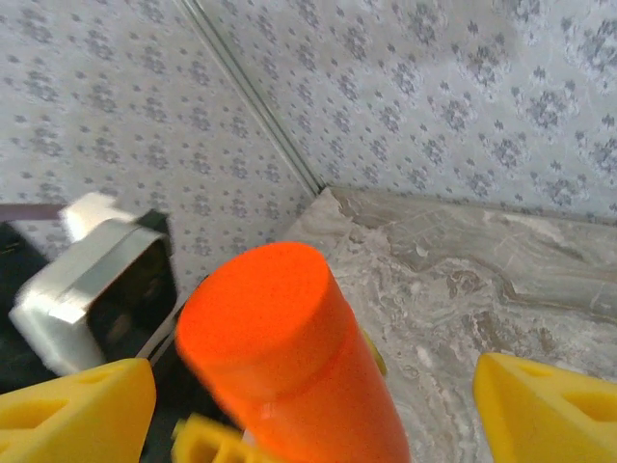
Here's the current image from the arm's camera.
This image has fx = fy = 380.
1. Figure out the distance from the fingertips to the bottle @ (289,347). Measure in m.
0.009 m
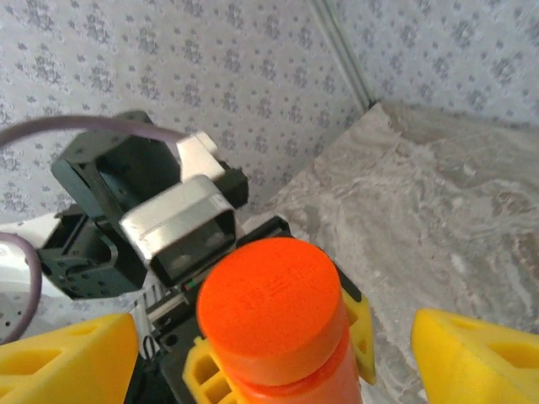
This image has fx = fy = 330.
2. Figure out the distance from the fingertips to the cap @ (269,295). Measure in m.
0.014 m
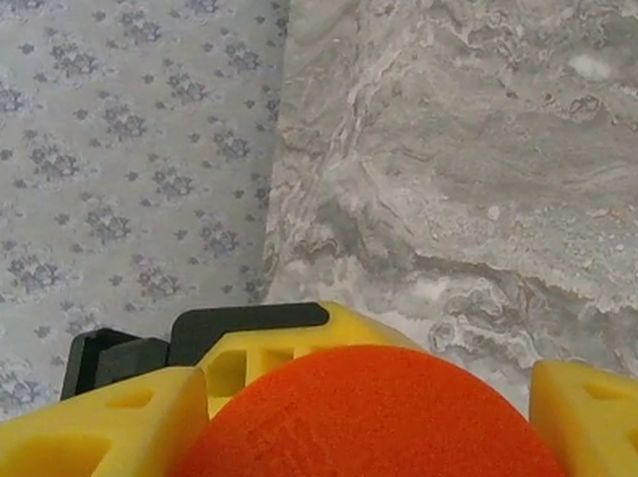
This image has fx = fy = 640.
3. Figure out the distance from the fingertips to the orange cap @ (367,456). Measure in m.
0.021 m
